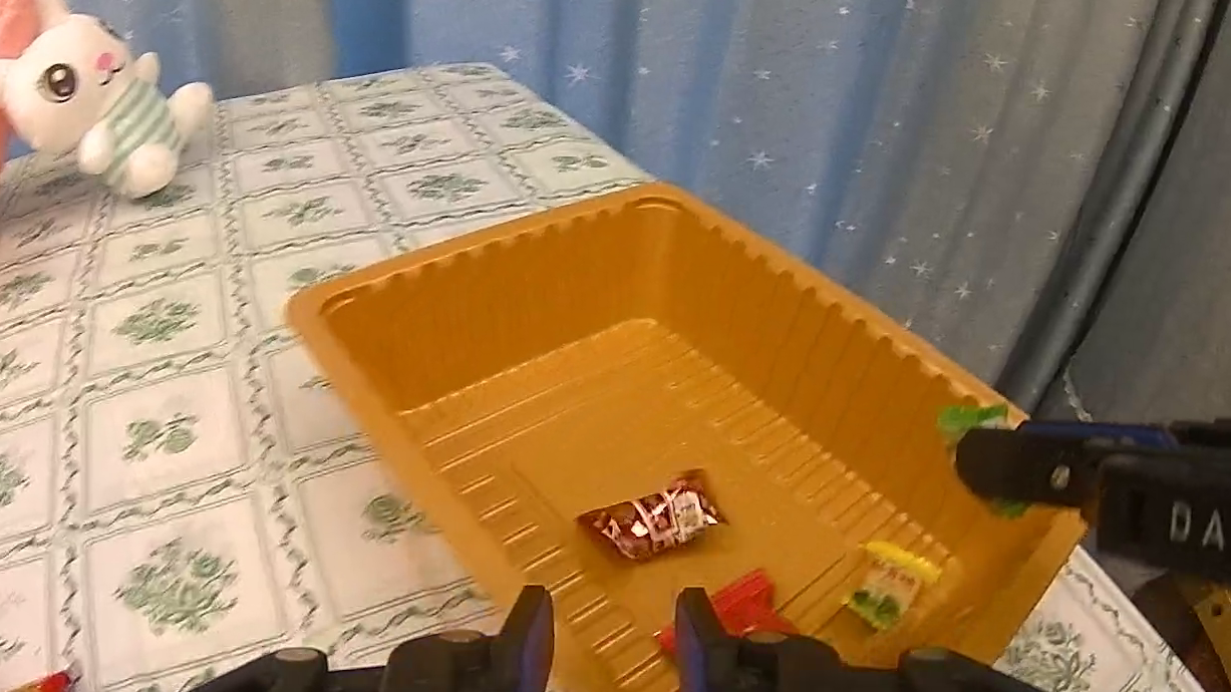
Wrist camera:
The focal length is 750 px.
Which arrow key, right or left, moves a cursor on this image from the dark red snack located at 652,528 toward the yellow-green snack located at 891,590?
right
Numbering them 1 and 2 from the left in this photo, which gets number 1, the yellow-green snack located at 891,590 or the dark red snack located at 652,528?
the dark red snack
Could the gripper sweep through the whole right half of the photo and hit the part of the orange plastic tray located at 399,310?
no
